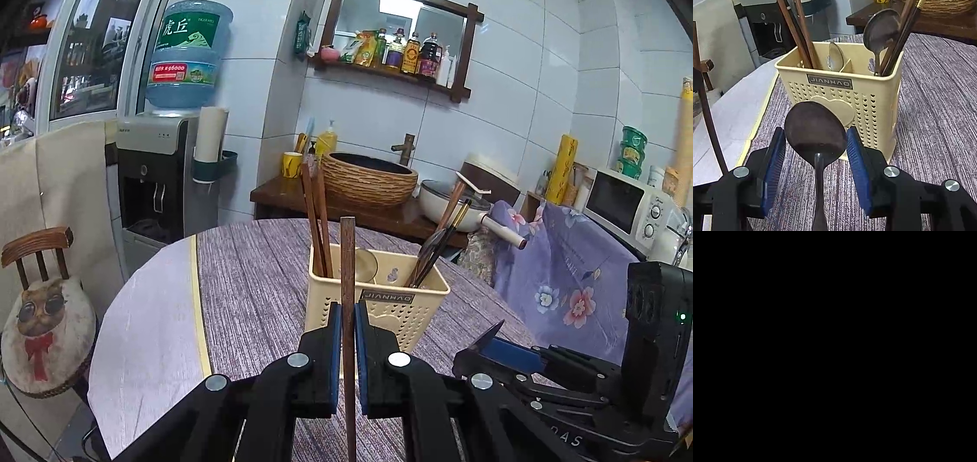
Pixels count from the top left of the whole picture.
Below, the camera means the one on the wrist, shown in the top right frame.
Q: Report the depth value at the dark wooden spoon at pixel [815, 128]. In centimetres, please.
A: 12 centimetres
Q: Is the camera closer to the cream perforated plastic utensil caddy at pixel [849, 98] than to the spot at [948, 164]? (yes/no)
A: yes
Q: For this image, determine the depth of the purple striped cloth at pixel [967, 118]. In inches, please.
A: 12 inches
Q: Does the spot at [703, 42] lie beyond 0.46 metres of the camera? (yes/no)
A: yes
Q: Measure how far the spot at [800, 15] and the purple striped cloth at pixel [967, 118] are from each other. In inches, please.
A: 13 inches
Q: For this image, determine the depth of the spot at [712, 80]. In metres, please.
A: 0.92 metres
